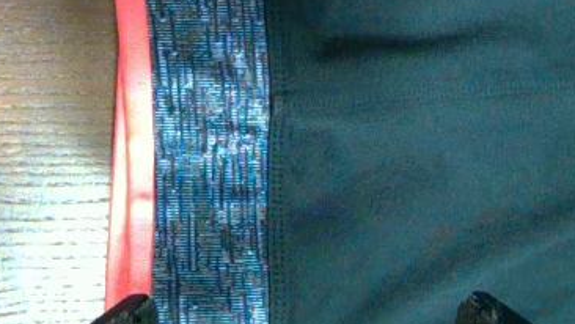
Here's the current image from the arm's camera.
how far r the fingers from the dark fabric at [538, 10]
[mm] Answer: 164
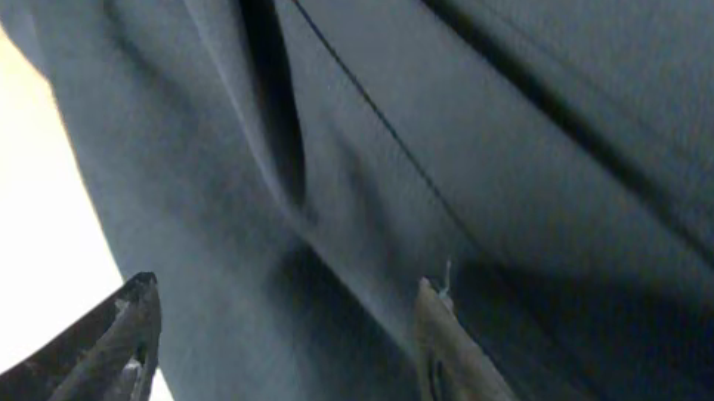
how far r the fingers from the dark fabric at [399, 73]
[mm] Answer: 66
